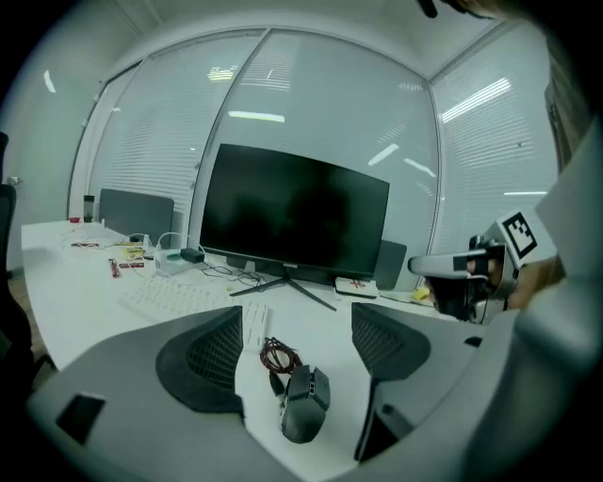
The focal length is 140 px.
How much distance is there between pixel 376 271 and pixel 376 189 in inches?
14.41

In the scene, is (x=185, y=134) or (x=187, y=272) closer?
(x=187, y=272)

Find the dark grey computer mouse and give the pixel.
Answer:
(303,407)

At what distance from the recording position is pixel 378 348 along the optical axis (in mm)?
55

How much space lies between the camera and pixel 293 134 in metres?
0.546

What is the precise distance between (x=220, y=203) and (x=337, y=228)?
0.378m

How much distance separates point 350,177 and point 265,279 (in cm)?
48.3

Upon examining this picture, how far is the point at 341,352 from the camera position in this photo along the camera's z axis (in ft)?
0.853

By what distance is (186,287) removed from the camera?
299 millimetres

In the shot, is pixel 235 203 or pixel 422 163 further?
pixel 422 163

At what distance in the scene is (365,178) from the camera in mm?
451

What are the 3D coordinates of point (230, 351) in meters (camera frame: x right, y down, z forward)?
(-0.040, 0.064, 0.063)

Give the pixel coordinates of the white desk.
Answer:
[85,292]

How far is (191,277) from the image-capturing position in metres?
0.406

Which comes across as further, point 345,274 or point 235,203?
point 345,274

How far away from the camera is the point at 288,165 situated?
414 millimetres

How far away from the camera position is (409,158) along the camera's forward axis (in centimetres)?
59.7

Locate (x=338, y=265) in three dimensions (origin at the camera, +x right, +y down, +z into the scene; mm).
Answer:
(127, 90, 469)

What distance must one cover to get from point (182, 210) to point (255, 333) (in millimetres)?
639
